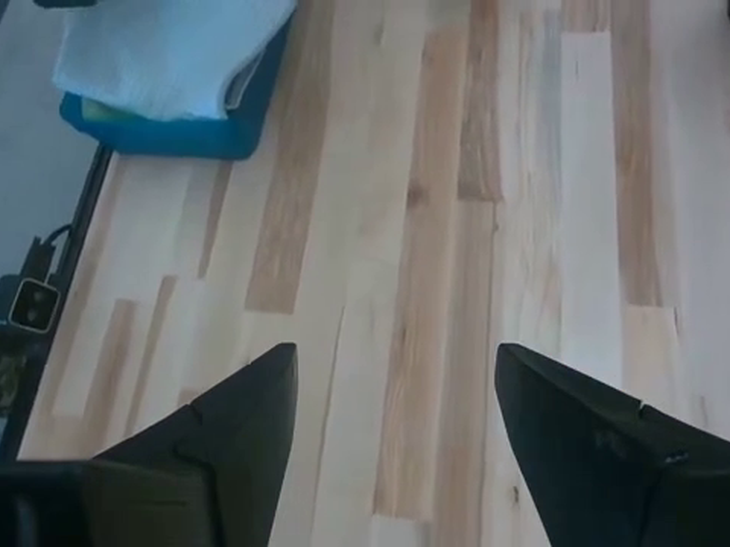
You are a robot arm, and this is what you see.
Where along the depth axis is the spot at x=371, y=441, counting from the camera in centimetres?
approximately 38.2 centimeters
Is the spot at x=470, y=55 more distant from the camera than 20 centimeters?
yes
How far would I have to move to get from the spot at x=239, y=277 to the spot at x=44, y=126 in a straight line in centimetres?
approximately 169.7 centimeters
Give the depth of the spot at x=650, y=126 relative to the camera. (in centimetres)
approximately 43.5 centimeters
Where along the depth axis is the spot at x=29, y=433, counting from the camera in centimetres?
approximately 42.5 centimeters
